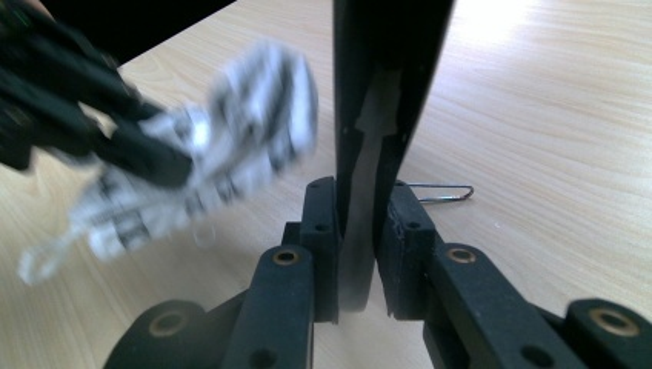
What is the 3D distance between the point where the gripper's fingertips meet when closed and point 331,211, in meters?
0.027

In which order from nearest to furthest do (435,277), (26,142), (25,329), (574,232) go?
(435,277) < (26,142) < (574,232) < (25,329)

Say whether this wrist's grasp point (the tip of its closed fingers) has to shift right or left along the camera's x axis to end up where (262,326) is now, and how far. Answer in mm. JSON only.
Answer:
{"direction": "left", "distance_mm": 19}

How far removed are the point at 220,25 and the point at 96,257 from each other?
0.371 metres

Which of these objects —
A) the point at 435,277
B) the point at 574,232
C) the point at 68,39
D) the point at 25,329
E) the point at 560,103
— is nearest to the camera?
the point at 435,277

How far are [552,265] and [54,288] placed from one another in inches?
12.83

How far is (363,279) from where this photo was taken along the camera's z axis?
104mm

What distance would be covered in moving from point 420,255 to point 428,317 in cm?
1.5

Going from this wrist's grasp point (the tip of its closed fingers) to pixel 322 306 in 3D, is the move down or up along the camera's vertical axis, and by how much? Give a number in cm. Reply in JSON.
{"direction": "down", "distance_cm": 2.2}

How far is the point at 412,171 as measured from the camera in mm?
243

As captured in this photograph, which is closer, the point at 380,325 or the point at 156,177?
the point at 156,177

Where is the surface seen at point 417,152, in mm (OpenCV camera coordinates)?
(70, -24, 254)

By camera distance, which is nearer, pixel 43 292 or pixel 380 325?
pixel 380 325

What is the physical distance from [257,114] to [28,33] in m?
0.114

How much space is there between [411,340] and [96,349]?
0.188 metres

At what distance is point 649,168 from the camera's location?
0.209 meters

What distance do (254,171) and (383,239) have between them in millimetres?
87

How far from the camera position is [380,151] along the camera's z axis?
0.065 meters

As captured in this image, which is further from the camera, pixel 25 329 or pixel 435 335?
pixel 25 329

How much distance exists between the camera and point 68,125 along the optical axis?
0.448 feet

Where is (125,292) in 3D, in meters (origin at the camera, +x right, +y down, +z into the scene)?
(-0.135, 0.073, 0.224)

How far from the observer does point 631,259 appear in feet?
0.581

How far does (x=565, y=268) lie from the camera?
180 mm

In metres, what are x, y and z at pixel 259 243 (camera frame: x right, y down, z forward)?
(-0.045, 0.041, 0.229)

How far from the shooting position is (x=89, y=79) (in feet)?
0.532

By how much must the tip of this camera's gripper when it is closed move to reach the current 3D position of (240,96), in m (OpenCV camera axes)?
(-0.046, -0.046, 0.035)

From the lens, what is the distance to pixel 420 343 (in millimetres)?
170
